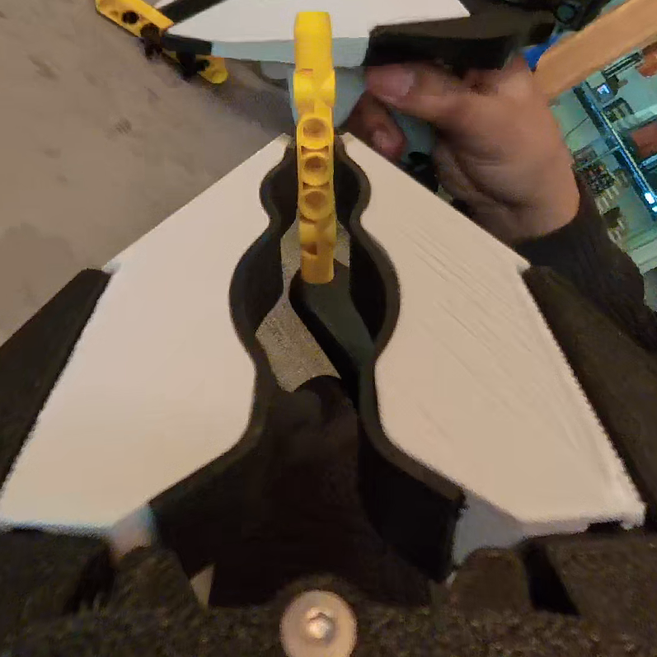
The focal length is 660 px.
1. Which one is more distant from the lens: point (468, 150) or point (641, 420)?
Of the pair point (468, 150) and point (641, 420), the one farther out is point (468, 150).
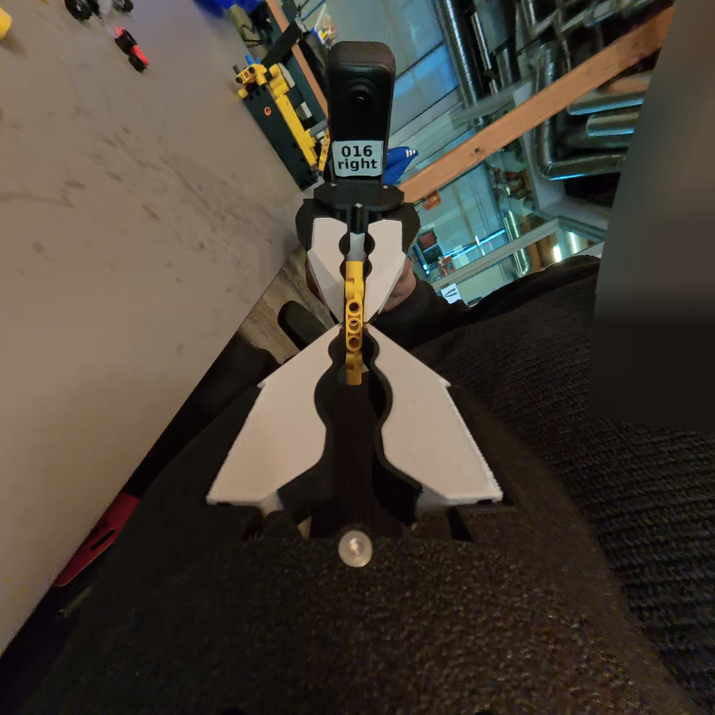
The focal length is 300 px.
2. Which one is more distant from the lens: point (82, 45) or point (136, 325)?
Of the pair point (82, 45) and point (136, 325), the one farther out is point (82, 45).
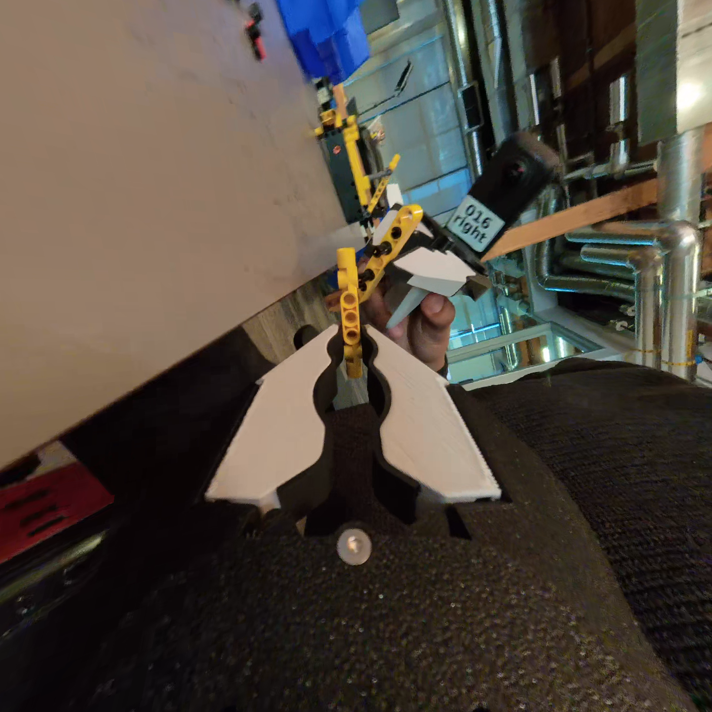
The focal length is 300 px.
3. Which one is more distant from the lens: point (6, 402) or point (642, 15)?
Of the pair point (6, 402) and point (642, 15), the one farther out is point (642, 15).
